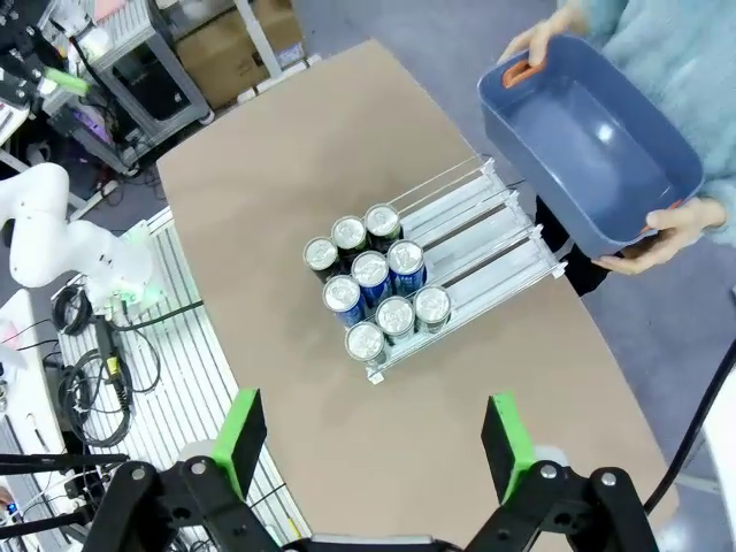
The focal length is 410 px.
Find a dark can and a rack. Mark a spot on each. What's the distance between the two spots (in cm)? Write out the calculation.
Dark can: at (343, 299), depth ≈ 56.9 cm
Rack: at (487, 252), depth ≈ 69.8 cm
Offset across the image ≈ 25.3 cm
Depth offset = 69.8 − 56.9 = 12.9 cm
Straight-line distance = √(offset across the image² + depth offset²) = √(25.3² + 12.9²) = 28.4 cm
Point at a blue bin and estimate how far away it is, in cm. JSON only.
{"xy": [591, 144], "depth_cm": 49.6}
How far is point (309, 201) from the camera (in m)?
0.77
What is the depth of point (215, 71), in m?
1.73
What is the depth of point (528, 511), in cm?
8.0
